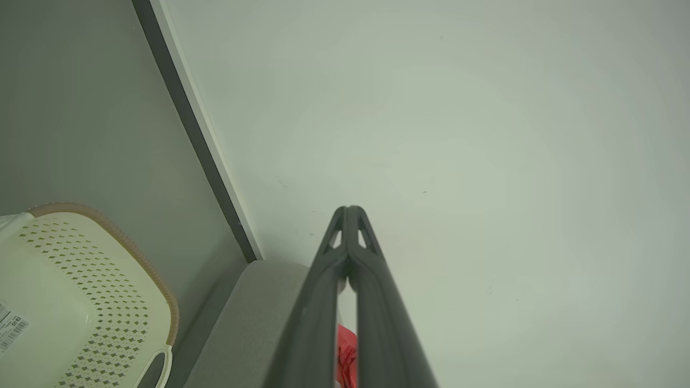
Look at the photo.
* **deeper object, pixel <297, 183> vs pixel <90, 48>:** Pixel <297, 183>
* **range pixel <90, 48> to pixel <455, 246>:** 34 in
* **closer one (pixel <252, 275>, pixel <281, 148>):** Pixel <281, 148>
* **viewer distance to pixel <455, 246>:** 27 in
